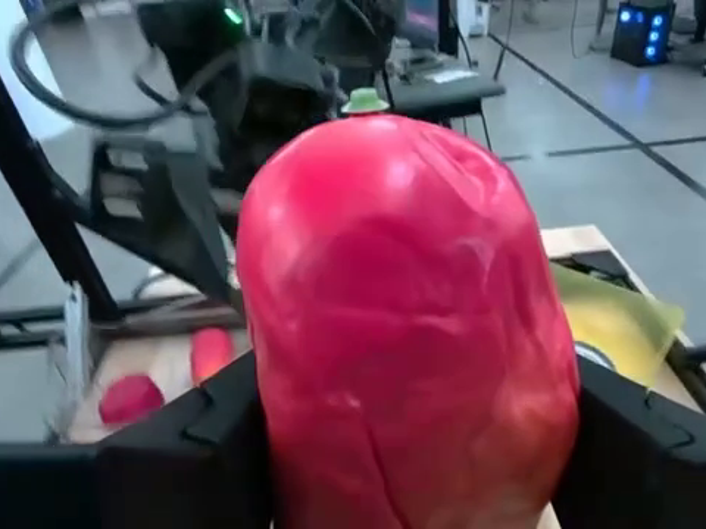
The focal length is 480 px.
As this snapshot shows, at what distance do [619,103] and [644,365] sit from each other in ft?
12.020

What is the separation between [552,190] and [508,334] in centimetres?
283.6

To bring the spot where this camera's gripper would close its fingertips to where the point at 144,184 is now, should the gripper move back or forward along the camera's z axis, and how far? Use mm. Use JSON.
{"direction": "forward", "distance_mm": 131}

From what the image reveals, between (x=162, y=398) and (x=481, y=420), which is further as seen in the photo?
(x=162, y=398)

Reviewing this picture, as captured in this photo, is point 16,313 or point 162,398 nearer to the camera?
point 162,398

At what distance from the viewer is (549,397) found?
0.070 meters

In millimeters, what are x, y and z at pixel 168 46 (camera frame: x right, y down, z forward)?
(-111, -132, 291)

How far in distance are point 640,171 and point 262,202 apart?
317.3 centimetres

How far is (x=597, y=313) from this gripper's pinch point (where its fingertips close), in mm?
607

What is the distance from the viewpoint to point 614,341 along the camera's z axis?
1.940 feet

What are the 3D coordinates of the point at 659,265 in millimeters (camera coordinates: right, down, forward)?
(1337, 3, 2047)

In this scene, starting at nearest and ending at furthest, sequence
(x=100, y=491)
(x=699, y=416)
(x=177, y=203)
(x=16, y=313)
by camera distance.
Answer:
(x=100, y=491) < (x=699, y=416) < (x=177, y=203) < (x=16, y=313)

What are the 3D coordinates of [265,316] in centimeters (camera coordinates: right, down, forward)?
(-1.3, 0.8, 7.2)

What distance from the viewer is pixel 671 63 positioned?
4.156 metres

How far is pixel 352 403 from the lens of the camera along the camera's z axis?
0.067 metres

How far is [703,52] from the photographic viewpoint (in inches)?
159.61

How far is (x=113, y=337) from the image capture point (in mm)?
692

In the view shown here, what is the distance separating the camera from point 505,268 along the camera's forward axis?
0.235 ft

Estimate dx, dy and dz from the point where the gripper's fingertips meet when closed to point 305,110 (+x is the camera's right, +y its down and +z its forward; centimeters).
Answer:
(-3.9, -10.6, 16.1)

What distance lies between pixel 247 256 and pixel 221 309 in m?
0.651

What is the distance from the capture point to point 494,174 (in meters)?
0.079

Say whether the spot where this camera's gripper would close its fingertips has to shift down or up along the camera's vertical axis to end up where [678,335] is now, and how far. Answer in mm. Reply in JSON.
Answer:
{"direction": "down", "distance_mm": 66}

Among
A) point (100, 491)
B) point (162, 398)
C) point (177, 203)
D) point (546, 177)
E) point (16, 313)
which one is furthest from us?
point (546, 177)

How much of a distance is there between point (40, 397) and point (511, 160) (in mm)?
2722

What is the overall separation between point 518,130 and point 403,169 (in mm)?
3615

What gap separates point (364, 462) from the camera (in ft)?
0.221

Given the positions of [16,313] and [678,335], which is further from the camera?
[16,313]
